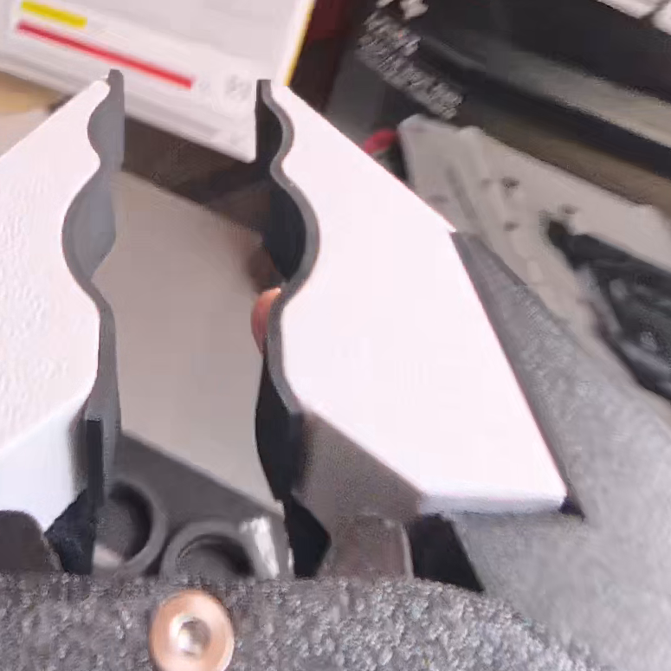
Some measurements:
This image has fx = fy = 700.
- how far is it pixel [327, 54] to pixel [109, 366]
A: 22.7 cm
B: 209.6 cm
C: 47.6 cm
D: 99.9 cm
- A
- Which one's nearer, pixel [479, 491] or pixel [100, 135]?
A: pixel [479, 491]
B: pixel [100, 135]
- A
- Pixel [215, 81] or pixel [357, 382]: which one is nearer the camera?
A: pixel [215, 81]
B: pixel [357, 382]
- B
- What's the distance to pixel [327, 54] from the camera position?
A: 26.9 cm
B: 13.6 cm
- A
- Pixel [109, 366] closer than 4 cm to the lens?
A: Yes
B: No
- B
